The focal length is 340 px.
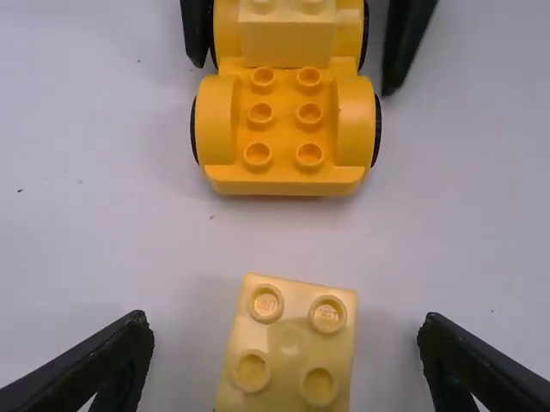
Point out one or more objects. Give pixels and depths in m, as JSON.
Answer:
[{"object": "loose four-stud block", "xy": [293, 339], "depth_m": 0.086}]

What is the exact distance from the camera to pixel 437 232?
0.119 metres

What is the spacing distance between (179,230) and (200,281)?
2.1cm

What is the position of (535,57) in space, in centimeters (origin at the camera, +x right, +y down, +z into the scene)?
(11.7, -7.0, 15.3)

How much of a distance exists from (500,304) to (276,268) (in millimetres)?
74

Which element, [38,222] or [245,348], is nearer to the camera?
[245,348]

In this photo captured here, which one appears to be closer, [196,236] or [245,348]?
[245,348]

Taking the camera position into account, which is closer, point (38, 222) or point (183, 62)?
point (38, 222)

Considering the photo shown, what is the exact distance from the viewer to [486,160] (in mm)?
131

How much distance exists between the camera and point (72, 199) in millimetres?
127

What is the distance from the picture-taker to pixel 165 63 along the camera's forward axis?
15.5 cm

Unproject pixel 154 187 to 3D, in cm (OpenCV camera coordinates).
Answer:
(-4.9, -0.8, 12.8)

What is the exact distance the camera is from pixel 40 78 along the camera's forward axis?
15.3cm

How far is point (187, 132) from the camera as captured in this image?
13.9 cm

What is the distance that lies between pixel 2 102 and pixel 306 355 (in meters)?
0.167

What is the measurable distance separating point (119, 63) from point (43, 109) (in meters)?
0.039

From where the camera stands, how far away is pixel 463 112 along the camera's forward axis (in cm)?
14.1

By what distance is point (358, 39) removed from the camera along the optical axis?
0.406ft
